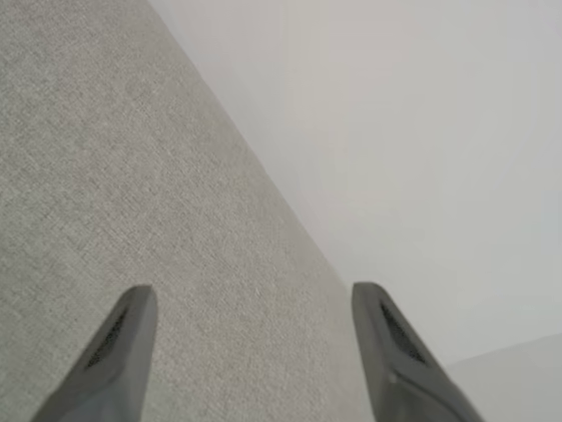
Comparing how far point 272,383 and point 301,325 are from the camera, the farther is point 301,325.
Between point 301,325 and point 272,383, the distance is 6.1 centimeters.
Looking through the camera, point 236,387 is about 22.7 centimeters away.
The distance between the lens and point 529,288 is 70.8 centimeters.
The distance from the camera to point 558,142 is 56.9 centimeters.
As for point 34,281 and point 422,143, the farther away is point 422,143.
